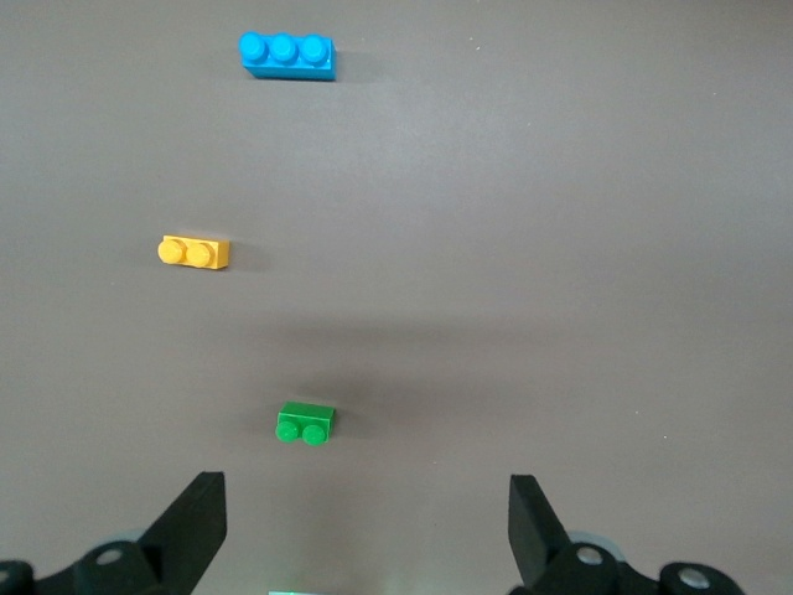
object width the green brick (centimeters): 6.7
